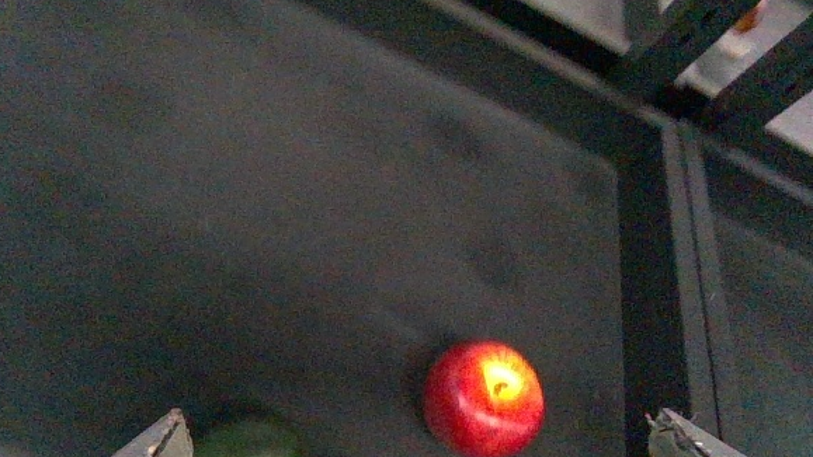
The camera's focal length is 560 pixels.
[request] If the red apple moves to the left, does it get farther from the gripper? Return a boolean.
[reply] false
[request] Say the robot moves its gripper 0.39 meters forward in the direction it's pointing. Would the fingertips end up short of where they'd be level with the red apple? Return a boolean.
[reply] false
